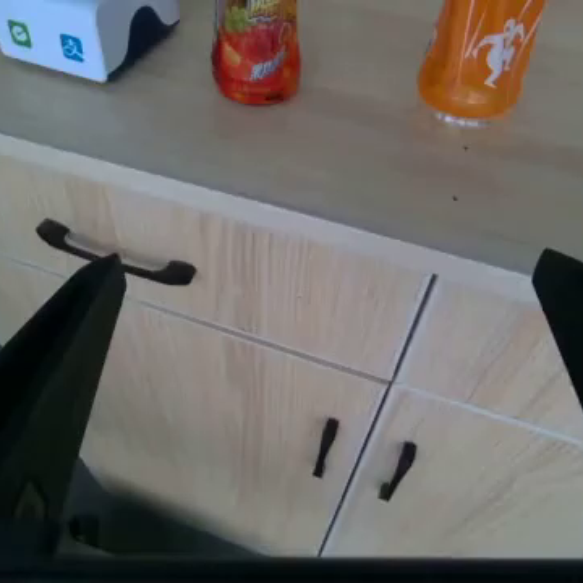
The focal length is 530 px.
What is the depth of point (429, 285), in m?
0.328
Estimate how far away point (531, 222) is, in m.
0.311
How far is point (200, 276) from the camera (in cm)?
39.9
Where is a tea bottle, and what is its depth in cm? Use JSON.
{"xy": [258, 46], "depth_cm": 33.6}
